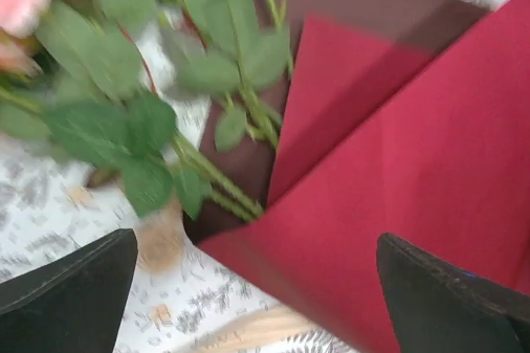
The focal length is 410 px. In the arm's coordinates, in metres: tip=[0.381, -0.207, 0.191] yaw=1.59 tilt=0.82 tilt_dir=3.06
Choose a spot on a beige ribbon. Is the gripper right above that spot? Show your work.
Beige ribbon: pixel (261, 328)
Spot straight below the gripper: (236, 202)
Offset right in the picture ~ 0.021 m
Offset up in the picture ~ -0.101 m
Picture right, in the arm's axes = (cos(yaw), sin(yaw)) = (cos(1.59), sin(1.59)) = (-0.019, 1.000)
Picture up, in the arm's axes = (-sin(yaw), cos(yaw)) = (-1.000, -0.019)
Move = offset right * picture right + offset up * picture up = 0.021 * (-0.019, 1.000) + (-0.101) * (-1.000, -0.019) = (0.101, 0.023) m
New position = tip + move = (0.381, -0.207) + (0.101, 0.023) = (0.482, -0.184) m
Length of the move = sqrt(0.101**2 + 0.023**2) = 0.104 m
Lined up (within 0.02 m)? 0.104 >= 0.02, so no
